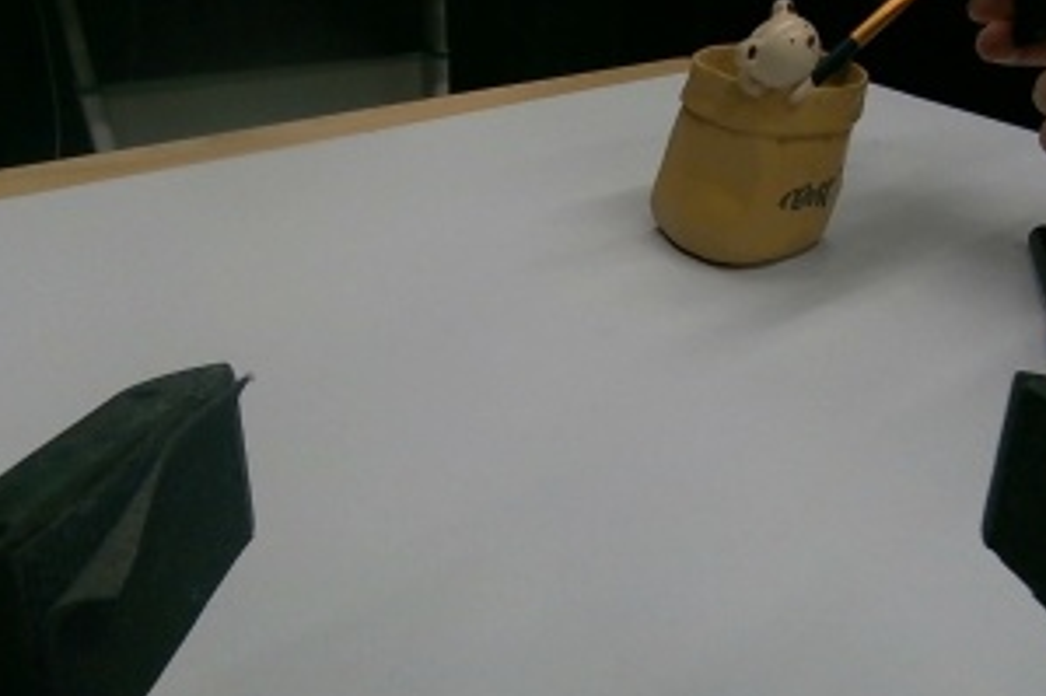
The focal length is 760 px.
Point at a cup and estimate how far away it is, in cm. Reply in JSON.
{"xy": [746, 187], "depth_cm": 31.4}
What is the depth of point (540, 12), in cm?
212.6
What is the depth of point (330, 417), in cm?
24.3
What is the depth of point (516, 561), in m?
0.20
